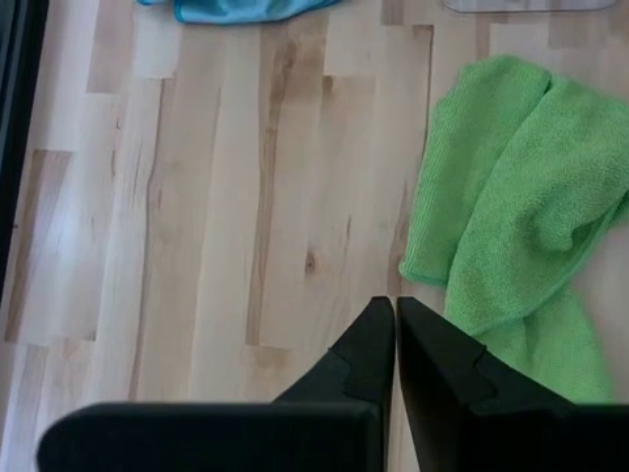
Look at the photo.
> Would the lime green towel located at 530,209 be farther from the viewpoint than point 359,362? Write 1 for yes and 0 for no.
1
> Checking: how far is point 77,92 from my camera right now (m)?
About 0.407 m.
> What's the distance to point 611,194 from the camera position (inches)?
About 9.7 in.
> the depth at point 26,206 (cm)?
About 40.5 cm.
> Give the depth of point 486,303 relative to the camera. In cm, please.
About 26.6 cm.
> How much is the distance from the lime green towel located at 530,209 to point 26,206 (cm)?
About 42.0 cm.
